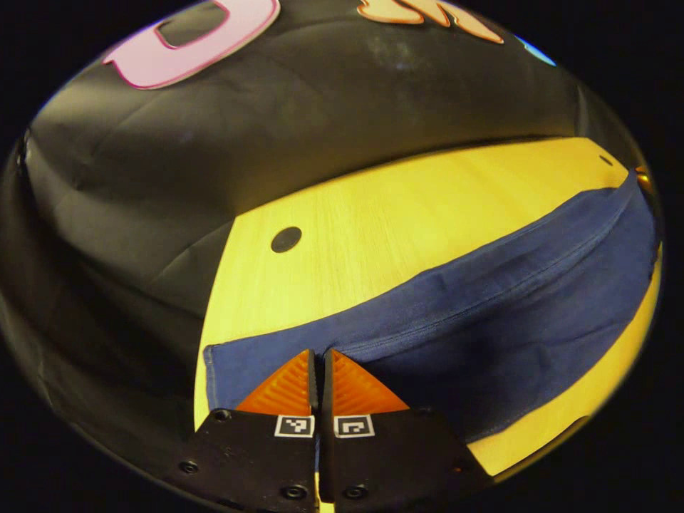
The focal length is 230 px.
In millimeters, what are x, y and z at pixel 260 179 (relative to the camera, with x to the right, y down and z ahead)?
(-153, -168, 394)

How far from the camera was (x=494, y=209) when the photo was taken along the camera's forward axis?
0.813 ft

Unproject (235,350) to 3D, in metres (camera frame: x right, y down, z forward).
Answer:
(-0.118, 0.121, 0.216)

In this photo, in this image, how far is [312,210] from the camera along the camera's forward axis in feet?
1.199

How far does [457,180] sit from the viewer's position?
1.010 ft

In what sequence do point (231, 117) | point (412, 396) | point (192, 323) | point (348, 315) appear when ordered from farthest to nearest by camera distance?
1. point (192, 323)
2. point (231, 117)
3. point (348, 315)
4. point (412, 396)

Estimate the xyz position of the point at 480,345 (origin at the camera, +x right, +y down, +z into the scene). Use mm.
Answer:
(110, 76, 142)

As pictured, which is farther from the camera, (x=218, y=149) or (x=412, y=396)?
(x=218, y=149)

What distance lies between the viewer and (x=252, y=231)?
0.386 m

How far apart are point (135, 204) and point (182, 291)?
326 millimetres

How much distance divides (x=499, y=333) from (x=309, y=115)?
1.363 feet

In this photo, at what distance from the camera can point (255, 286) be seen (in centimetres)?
29.2

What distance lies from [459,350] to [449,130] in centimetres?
42.3

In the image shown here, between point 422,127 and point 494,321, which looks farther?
point 422,127

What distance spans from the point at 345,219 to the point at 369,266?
0.105m

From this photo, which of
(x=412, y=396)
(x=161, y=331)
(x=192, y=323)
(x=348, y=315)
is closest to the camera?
(x=412, y=396)

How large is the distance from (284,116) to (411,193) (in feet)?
0.827

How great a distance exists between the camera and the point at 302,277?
27.6 centimetres

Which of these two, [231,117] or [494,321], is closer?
[494,321]

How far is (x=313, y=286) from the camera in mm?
261

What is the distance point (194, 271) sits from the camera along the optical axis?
521 millimetres

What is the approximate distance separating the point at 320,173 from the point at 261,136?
13.5 cm

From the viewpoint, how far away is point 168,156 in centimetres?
30.0
